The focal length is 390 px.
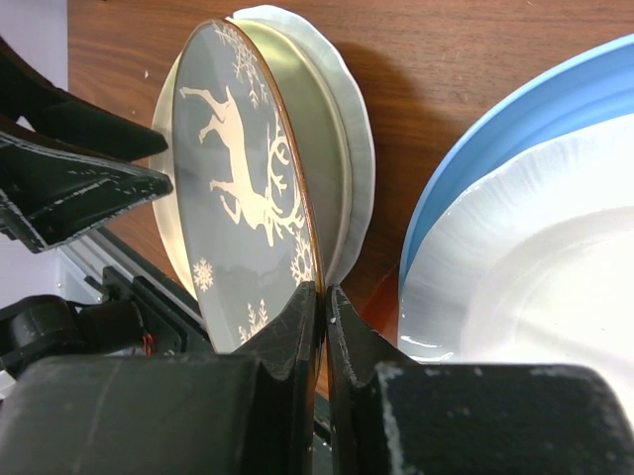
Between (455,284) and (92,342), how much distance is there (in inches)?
16.57

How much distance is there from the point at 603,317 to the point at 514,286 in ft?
0.10

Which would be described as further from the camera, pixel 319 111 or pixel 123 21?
pixel 123 21

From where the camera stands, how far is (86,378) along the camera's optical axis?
0.108 ft

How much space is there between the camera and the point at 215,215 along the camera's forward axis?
0.867 feet

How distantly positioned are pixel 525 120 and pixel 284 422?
15.0 cm

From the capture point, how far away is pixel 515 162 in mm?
132

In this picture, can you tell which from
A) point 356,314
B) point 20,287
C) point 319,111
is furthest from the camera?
point 20,287

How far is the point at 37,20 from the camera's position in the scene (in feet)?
1.70

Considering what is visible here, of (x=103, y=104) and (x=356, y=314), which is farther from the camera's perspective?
(x=103, y=104)

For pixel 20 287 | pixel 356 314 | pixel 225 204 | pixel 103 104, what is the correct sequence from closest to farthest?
pixel 356 314, pixel 225 204, pixel 103 104, pixel 20 287

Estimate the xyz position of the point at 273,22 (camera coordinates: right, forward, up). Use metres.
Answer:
(-0.030, 0.230, 0.132)

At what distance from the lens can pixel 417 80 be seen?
238mm

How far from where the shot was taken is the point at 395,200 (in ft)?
0.85

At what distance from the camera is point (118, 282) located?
522 millimetres

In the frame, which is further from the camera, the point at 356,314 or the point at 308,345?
the point at 356,314

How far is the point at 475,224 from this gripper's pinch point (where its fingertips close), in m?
0.07

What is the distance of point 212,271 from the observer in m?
0.28

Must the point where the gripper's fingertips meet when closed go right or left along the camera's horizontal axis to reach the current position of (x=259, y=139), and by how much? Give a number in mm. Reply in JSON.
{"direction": "left", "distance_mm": 30}

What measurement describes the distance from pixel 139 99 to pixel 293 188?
0.37 m

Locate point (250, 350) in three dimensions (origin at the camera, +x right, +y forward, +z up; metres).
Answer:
(-0.016, 0.083, -0.023)

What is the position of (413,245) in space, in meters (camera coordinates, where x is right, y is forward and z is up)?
(0.041, 0.182, -0.001)

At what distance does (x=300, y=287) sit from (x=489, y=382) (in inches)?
4.25

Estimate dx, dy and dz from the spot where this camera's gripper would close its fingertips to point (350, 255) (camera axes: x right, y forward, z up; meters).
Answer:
(0.016, 0.072, 0.011)

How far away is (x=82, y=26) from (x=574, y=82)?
59.6cm

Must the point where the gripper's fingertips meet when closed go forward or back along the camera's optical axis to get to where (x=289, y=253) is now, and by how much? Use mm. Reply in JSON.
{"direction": "forward", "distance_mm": 35}

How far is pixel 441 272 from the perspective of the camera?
0.16 meters
